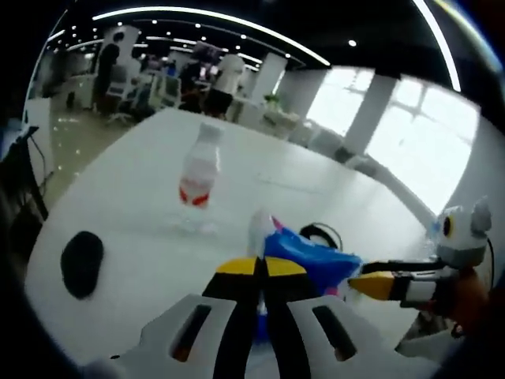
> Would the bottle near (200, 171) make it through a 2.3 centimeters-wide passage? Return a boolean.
false
